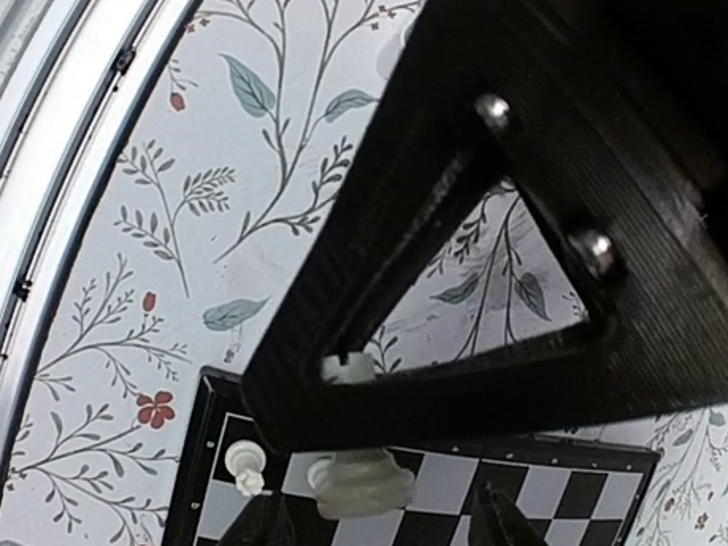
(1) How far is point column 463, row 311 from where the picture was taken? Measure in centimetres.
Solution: 26.6 centimetres
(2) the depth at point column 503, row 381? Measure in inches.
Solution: 2.7 inches
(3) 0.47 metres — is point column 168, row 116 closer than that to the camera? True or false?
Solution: true
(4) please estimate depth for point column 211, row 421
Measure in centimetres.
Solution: 21.9 centimetres
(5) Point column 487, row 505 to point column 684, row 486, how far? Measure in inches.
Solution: 13.8 inches
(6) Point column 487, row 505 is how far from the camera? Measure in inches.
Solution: 3.5 inches
